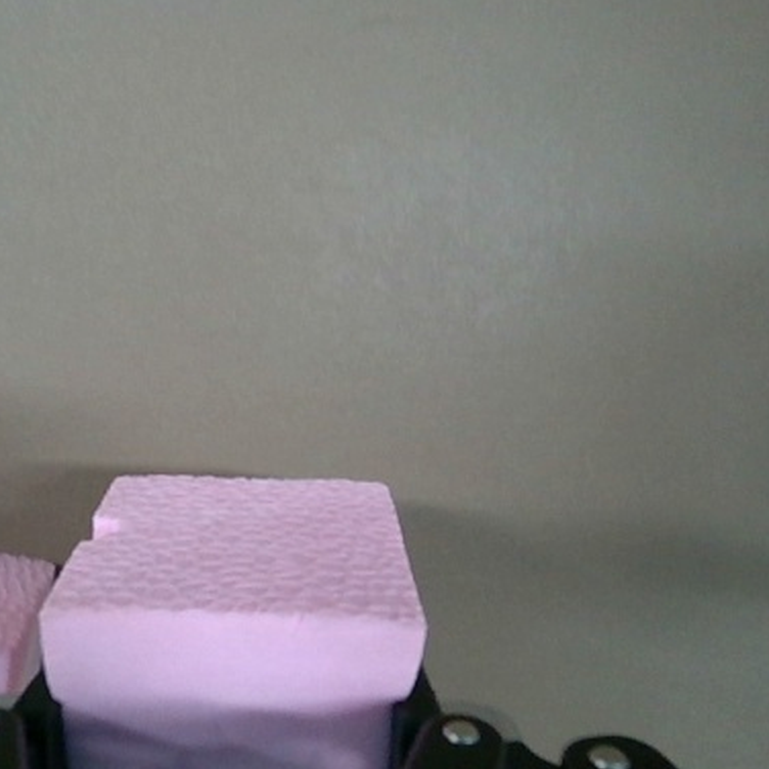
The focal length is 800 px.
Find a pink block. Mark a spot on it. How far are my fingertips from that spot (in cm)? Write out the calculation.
Where the fingertips would meet: at (240, 684), depth ≈ 16.4 cm
Pink block: at (234, 592), depth ≈ 12.4 cm
Ahead = object depth - fingertip depth = 12.4 - 16.4 = -4.0 cm
Right of the fingertips ≈ 0.1 cm
Down from the fingertips ≈ -3.0 cm
Straight-line distance = √(ahead² + right² + down²) = √((-4.0)² + 0.1² + (-3.0)²) = 5.0 cm
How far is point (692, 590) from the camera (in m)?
0.244
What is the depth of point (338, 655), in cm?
12.0
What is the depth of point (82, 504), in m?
0.218
